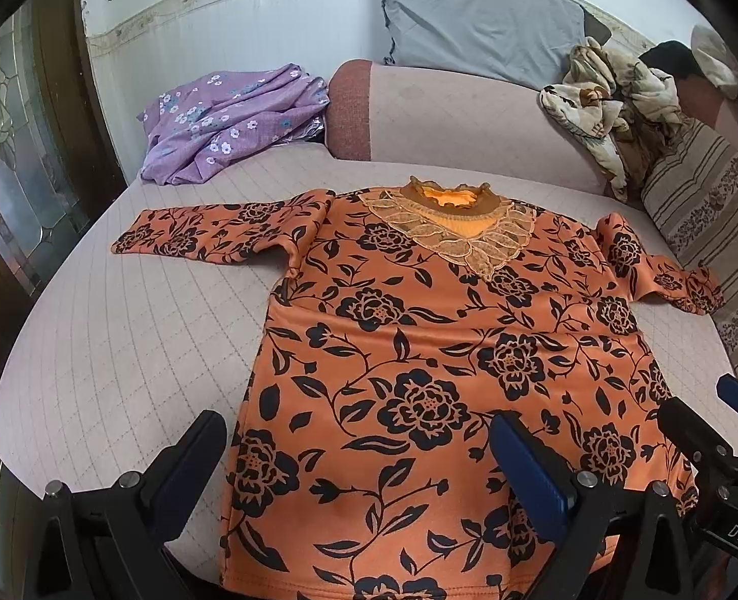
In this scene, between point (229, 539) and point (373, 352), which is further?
point (373, 352)

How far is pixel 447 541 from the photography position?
16.7 cm

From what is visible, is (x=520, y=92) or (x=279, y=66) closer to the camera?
(x=520, y=92)

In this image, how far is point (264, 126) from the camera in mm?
570

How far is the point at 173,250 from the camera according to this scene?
1.261ft

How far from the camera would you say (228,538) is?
0.163 meters

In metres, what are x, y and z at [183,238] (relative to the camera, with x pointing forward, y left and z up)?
(0.399, 0.272, 0.096)

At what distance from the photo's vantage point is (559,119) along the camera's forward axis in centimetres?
53.2

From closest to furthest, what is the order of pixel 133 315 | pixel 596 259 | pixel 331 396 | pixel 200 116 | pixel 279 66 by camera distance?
pixel 331 396
pixel 133 315
pixel 596 259
pixel 200 116
pixel 279 66

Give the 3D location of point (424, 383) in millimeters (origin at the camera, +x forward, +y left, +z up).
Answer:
(255, -47, -70)

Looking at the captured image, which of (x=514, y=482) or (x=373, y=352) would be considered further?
(x=373, y=352)

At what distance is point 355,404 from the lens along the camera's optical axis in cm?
24.2

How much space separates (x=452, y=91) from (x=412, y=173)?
235 mm

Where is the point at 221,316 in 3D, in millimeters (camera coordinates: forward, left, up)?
(313, 160, -17)

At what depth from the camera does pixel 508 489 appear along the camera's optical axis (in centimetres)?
18.8

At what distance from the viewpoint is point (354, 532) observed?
173 millimetres

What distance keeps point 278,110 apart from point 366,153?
22.4 cm

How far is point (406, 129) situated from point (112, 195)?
1.042 metres

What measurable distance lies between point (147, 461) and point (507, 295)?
0.411 meters

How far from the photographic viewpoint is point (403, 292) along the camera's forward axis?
33.6cm

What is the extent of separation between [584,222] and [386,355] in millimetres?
516

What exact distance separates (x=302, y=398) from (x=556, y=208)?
58.4cm

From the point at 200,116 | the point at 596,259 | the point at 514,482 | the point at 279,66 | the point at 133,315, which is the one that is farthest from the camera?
the point at 279,66
